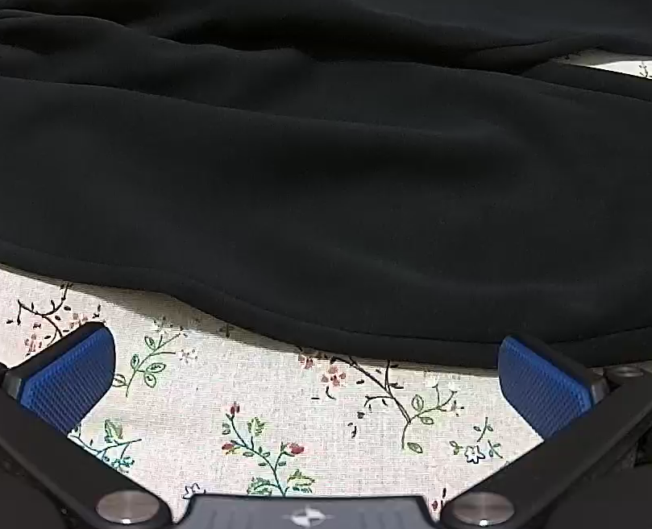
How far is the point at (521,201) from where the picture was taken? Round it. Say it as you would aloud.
thirty-two centimetres
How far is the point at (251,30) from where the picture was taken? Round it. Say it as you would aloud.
thirty-seven centimetres
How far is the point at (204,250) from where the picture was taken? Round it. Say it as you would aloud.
thirty centimetres
